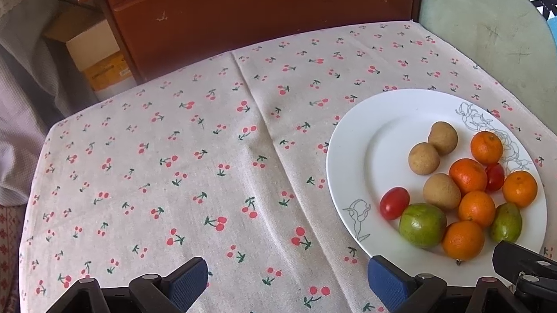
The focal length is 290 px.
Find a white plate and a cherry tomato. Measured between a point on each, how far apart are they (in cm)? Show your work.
White plate: pixel (371, 141), depth ≈ 23.8 cm
Cherry tomato: pixel (395, 199), depth ≈ 19.1 cm
Difference across the image ≈ 4.8 cm
Depth difference = 23.8 − 19.1 = 4.7 cm
Distance = √(difference across the image² + depth difference²) = √(4.8² + 4.7²) = 6.7 cm
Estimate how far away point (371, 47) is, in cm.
33.0
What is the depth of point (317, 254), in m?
0.196
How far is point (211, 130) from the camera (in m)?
0.271
